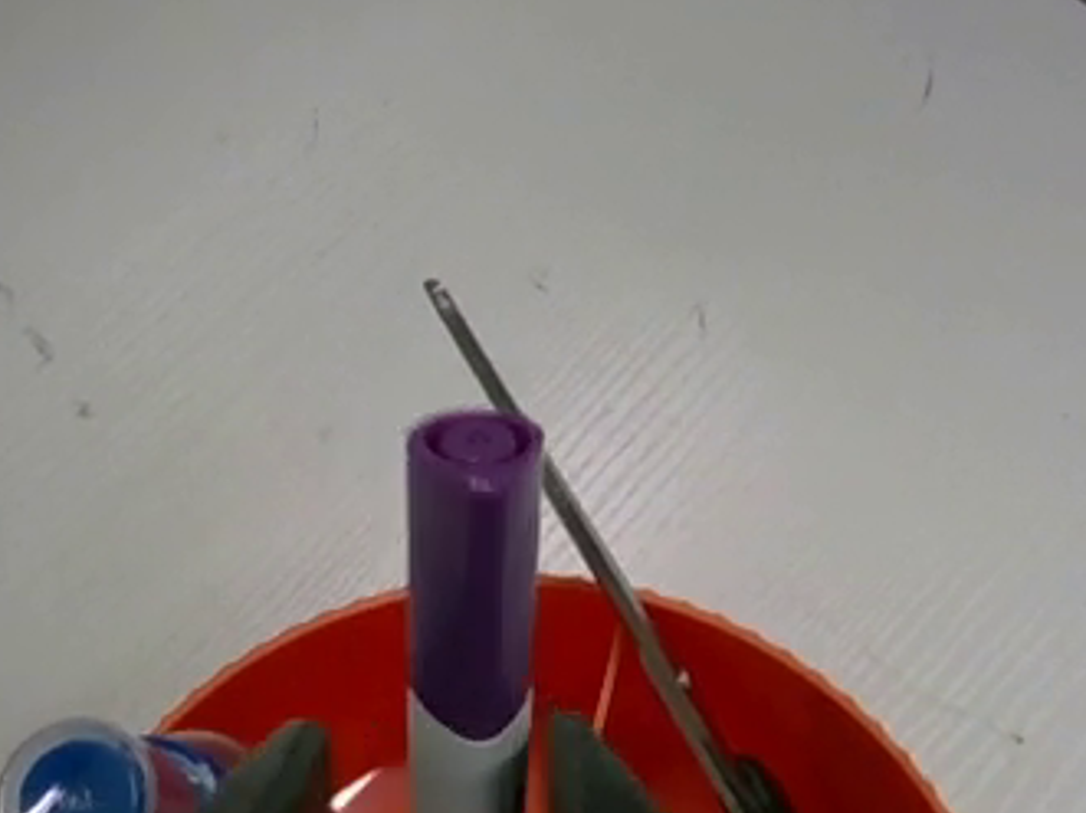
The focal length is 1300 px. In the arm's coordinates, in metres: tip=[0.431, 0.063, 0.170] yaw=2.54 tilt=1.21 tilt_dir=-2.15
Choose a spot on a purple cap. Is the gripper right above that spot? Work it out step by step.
Purple cap: pixel (470, 463)
Spot straight below the gripper: (436, 747)
Offset right in the picture: about 0.007 m
Offset up in the picture: about 0.013 m
Picture right, in the arm's axes = (cos(yaw), sin(yaw)) = (cos(2.54), sin(2.54)) = (-0.824, 0.566)
Picture up, in the arm's axes = (-sin(yaw), cos(yaw)) = (-0.566, -0.824)
Move = offset right * picture right + offset up * picture up = 0.007 * (-0.824, 0.566) + 0.013 * (-0.566, -0.824) = (-0.013, -0.007) m
Goal = tip + move = (0.431, 0.063) + (-0.013, -0.007) = (0.418, 0.056) m
Distance to move = sqrt((-0.013)^2 + (-0.007)^2) = 0.015 m
Lined up (within 0.02 m)? 0.015 < 0.02, so yes
